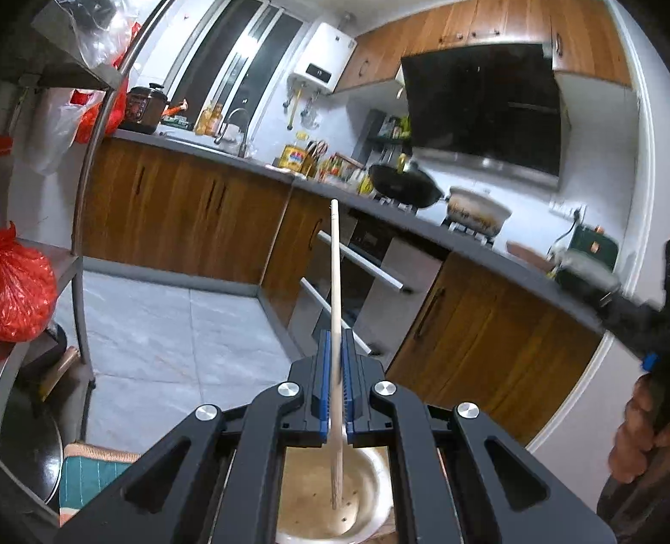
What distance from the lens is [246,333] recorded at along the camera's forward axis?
1.26 meters

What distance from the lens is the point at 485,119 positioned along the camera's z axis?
2.961 ft

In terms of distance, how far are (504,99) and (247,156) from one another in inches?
62.44

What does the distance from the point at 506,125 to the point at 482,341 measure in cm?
94.6

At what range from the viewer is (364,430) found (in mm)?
67

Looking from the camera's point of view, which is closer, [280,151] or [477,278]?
[477,278]

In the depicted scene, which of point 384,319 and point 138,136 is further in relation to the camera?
point 138,136

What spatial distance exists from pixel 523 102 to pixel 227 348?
1.67 meters

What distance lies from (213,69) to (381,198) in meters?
1.63

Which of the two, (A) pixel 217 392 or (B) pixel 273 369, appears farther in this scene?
(B) pixel 273 369

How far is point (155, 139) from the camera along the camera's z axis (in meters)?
0.94

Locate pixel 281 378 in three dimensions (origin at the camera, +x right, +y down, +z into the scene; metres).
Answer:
(-0.230, 0.460, 1.053)

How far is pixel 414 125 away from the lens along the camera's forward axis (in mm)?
1281

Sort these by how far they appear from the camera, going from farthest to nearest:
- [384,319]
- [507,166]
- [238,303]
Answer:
[238,303] > [507,166] > [384,319]

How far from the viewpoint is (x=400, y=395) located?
0.245 feet

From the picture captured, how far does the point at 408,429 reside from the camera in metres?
0.06

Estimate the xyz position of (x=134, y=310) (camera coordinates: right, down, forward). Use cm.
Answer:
(-95.3, 18.0, 97.5)

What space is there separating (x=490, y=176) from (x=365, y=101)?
3.558ft

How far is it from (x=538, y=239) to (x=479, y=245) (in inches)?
24.16

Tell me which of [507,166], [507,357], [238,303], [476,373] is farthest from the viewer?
[238,303]

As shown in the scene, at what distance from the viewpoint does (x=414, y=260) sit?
2.294 feet

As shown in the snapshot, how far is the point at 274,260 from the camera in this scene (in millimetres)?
1477

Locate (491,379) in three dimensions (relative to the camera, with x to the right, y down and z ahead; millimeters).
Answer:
(338, 232, 462)
